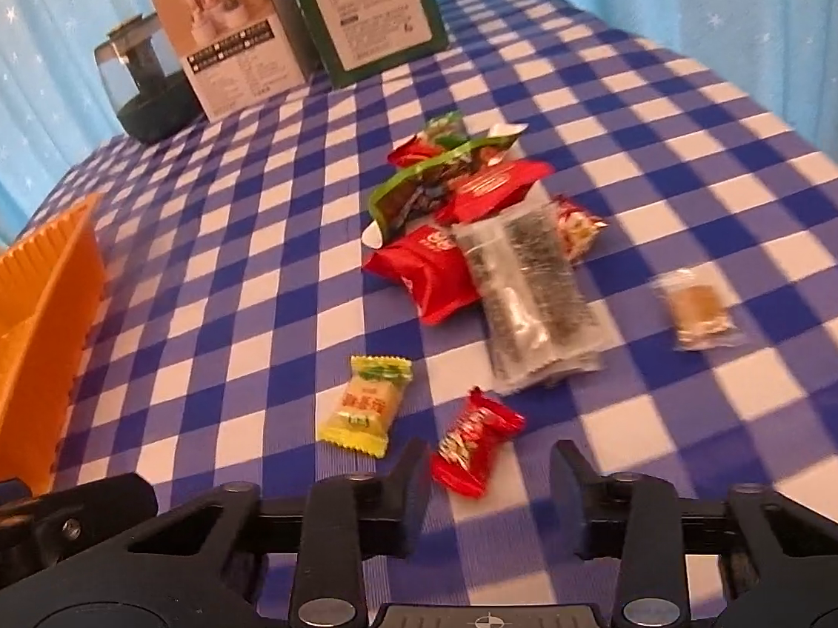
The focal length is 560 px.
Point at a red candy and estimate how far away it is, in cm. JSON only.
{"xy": [462, 461], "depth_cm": 19.2}
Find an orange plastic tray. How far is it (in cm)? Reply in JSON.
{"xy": [27, 304], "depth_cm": 38.6}
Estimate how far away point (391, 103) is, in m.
0.448
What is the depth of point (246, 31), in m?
0.517
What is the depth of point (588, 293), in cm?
25.3
